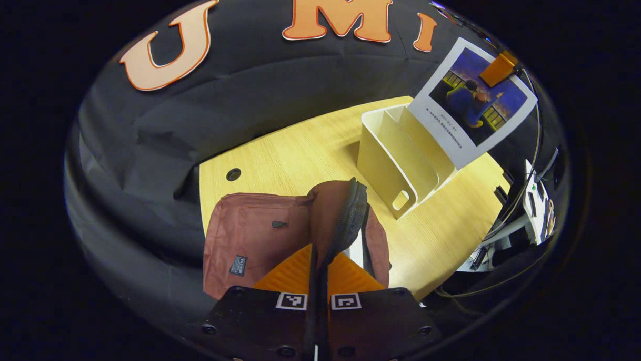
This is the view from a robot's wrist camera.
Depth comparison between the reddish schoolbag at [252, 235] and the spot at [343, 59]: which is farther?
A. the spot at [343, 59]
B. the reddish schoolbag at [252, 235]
A
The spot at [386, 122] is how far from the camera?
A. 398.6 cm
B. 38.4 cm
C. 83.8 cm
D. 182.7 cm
B
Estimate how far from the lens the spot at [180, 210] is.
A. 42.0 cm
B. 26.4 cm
A
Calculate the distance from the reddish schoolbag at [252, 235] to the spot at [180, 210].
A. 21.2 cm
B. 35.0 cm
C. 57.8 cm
B
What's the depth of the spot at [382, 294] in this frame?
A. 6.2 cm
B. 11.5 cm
A
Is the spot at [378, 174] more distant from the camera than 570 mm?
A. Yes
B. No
B
